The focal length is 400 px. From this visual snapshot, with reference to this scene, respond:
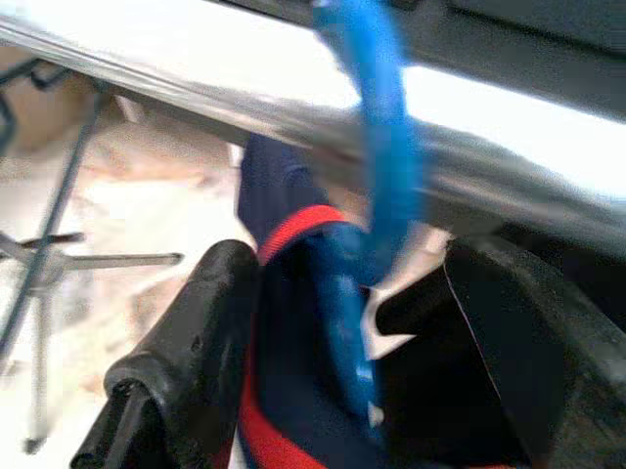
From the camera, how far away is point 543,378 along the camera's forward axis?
0.222 ft

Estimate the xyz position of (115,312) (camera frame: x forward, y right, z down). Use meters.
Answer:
(0.911, -0.457, 0.189)

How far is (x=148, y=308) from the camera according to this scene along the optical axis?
920mm

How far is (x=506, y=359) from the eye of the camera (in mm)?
79

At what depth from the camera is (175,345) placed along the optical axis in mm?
61

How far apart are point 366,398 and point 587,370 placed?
61 mm

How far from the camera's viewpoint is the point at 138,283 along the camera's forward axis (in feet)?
3.132

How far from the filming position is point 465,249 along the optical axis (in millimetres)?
94

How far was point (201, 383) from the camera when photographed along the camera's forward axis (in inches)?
2.39

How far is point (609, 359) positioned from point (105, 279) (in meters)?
1.059

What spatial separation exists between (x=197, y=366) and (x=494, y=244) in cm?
6.7

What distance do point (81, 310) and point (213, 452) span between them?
1.007 m

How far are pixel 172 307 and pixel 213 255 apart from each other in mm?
21

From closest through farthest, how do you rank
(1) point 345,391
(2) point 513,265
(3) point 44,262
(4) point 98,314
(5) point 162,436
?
(5) point 162,436 < (2) point 513,265 < (1) point 345,391 < (3) point 44,262 < (4) point 98,314

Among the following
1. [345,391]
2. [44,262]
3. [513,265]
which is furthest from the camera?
[44,262]

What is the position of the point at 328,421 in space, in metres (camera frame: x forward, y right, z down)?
(0.103, 0.004, 0.050)

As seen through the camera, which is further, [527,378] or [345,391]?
[345,391]

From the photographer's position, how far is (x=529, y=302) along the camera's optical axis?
71mm

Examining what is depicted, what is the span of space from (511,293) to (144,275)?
100.6 cm

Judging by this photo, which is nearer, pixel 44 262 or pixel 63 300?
pixel 44 262

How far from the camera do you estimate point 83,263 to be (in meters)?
0.713

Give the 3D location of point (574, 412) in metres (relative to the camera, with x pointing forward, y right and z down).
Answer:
(0.061, 0.040, 0.028)

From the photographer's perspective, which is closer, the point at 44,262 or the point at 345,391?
the point at 345,391
